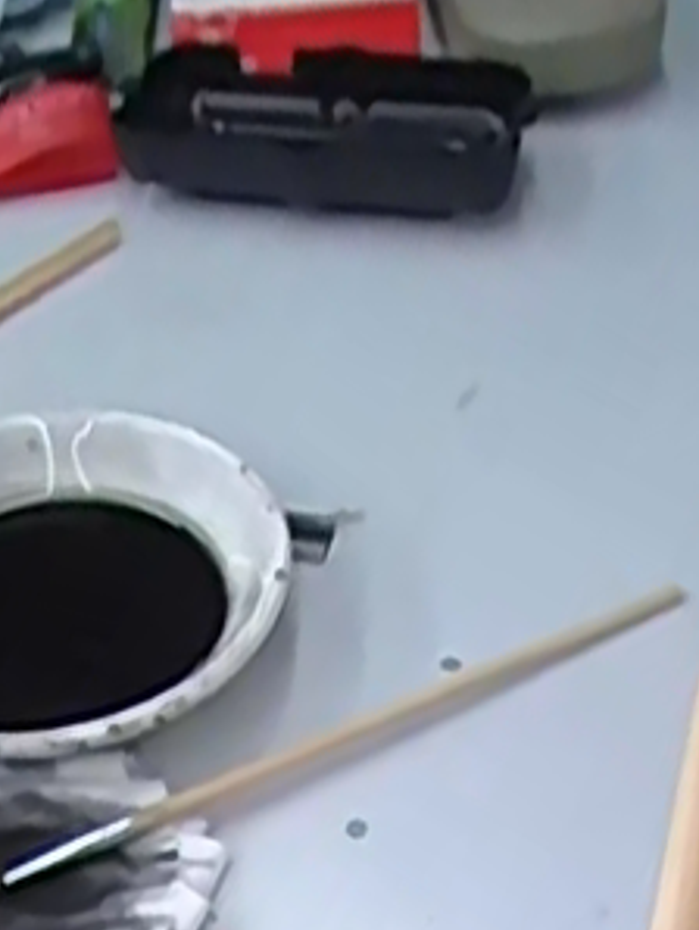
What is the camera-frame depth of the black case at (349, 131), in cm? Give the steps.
Edges: (112, 113), (521, 144)
Physical size across the line of sight ≈ 11.1 cm
Size in the image = sqrt((521 - 112)^2 + (144 - 113)^2) = 410 px
Focal length ≈ 1740 px
Distance = focal length * physical size / size in the image = 1740 * 11.1 / 410 = 47.1 cm
